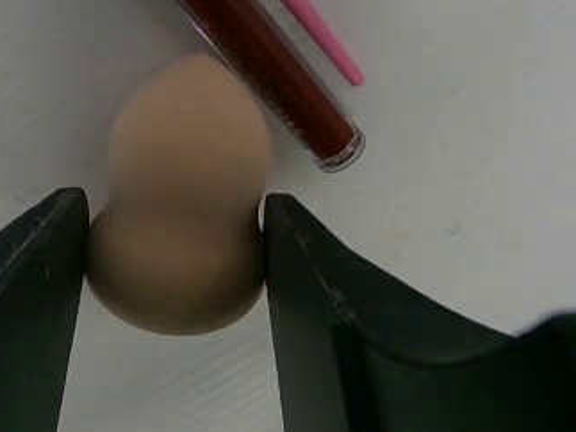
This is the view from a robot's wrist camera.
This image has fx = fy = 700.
Prompt: If you guide a person facing the camera toward the peach egg-shaped sponge by clock directions, with 12 straight ahead, is it closer to 9 o'clock or 3 o'clock?
Response: 3 o'clock

Prompt: To tow the peach egg-shaped sponge toward the nearer side edge of the picture, do you pull it right?
Response: no

